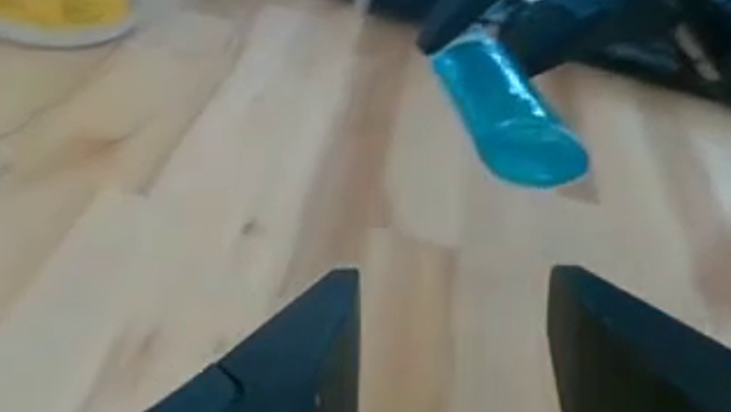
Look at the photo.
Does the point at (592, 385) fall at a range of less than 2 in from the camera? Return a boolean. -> false
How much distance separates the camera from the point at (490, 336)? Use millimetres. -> 342
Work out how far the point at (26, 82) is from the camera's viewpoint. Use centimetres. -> 42.0
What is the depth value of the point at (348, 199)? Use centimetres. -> 40.2
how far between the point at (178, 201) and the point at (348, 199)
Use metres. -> 0.088
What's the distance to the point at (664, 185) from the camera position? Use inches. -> 19.4
